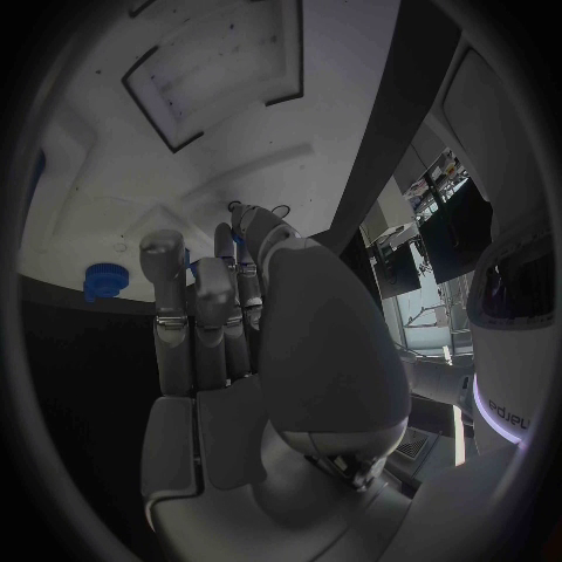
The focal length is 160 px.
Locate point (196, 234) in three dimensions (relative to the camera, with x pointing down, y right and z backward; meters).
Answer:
(-0.037, -0.082, -0.146)

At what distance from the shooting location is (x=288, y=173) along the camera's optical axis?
0.118 meters

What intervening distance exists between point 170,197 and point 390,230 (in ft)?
5.105

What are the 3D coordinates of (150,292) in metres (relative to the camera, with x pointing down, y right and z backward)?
(0.018, -0.230, -0.232)

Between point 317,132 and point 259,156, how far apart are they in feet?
0.148

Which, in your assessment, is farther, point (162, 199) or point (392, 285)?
point (392, 285)

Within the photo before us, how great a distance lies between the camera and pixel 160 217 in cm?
10.8

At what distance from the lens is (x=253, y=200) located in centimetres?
13.3

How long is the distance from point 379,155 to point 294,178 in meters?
0.102

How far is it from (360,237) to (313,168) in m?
1.369

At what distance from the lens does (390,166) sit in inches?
5.83

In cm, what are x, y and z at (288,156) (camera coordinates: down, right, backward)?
(-7.3, 0.9, -10.3)

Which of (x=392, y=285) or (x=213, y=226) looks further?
(x=392, y=285)

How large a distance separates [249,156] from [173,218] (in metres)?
0.078

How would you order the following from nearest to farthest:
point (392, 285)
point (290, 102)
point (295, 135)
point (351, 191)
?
1. point (290, 102)
2. point (295, 135)
3. point (351, 191)
4. point (392, 285)

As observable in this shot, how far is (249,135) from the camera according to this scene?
0.083 meters

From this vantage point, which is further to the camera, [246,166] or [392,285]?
[392,285]

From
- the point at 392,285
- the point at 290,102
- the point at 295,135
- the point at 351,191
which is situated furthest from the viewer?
the point at 392,285

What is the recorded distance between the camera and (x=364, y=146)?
0.115 metres

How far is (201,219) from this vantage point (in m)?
0.130

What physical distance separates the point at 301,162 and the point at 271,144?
0.097 feet

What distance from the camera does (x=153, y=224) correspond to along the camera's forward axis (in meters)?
0.110

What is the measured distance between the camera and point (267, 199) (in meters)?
0.138
